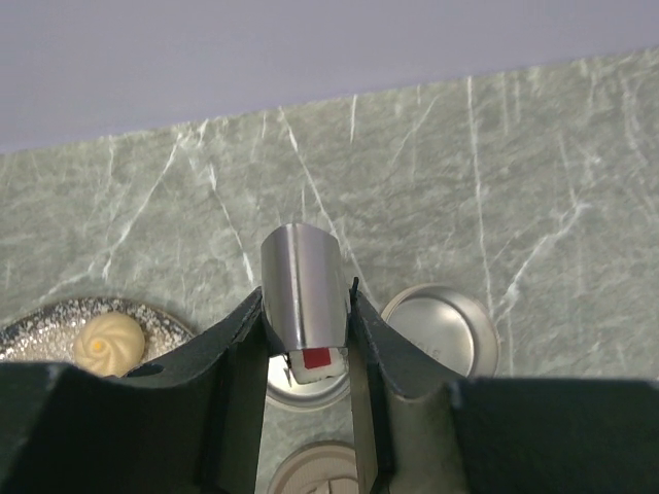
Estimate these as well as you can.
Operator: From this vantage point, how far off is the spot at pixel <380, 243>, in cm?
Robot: 44 cm
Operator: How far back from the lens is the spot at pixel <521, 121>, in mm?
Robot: 492 mm
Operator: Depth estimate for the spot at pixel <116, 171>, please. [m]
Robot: 0.44 m
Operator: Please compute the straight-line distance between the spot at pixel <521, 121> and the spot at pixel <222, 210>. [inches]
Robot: 15 in
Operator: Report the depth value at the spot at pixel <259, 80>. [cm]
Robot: 43 cm
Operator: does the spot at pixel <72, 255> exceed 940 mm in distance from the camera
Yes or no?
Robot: no
